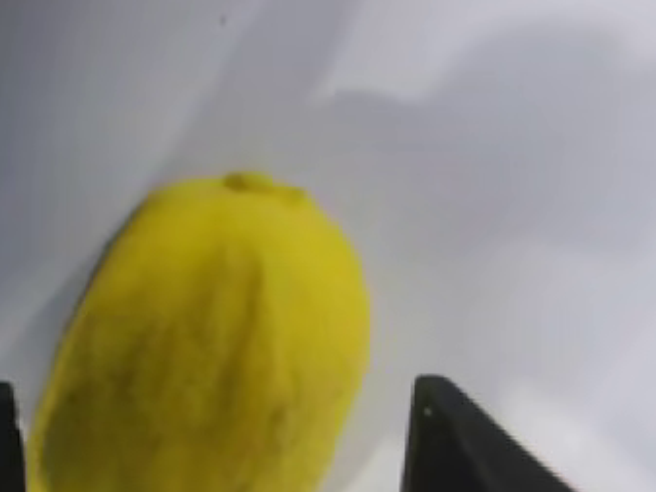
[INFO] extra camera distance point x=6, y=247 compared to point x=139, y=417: 0.053 m
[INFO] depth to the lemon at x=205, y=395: 0.119 m
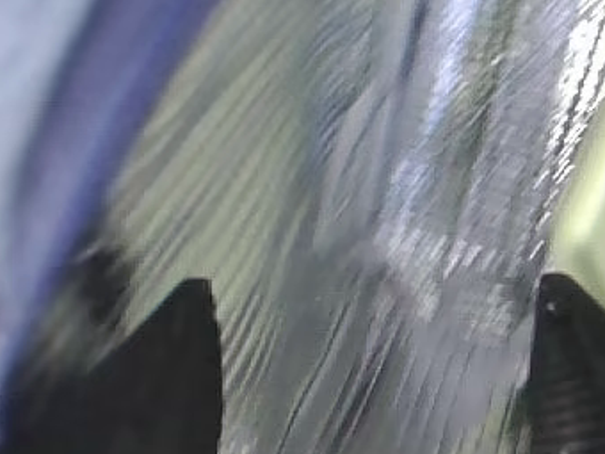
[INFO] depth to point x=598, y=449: 0.089 m
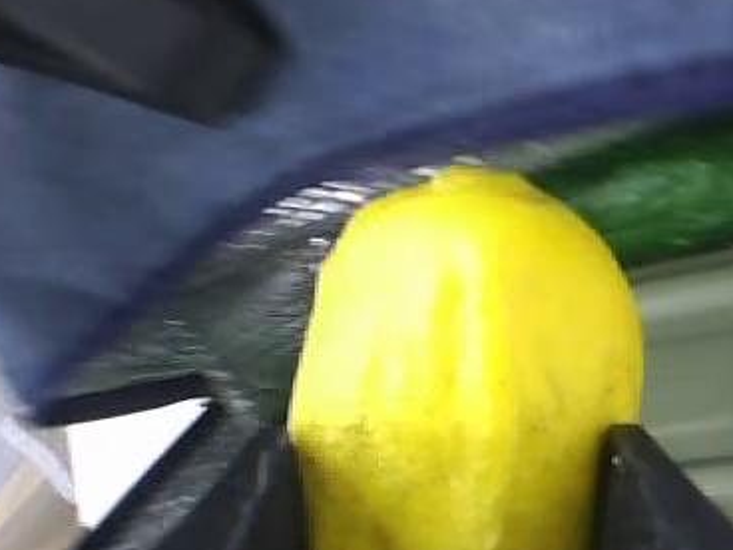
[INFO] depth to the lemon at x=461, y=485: 0.103 m
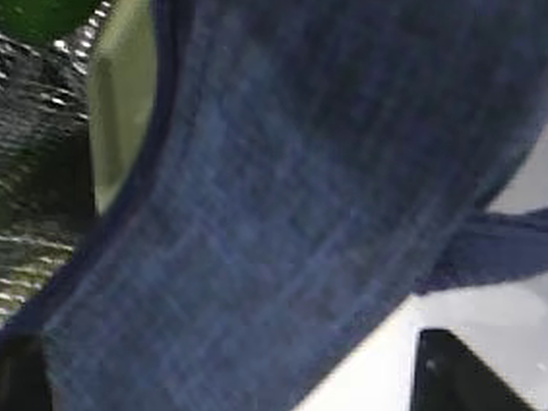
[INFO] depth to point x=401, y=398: 0.294 m
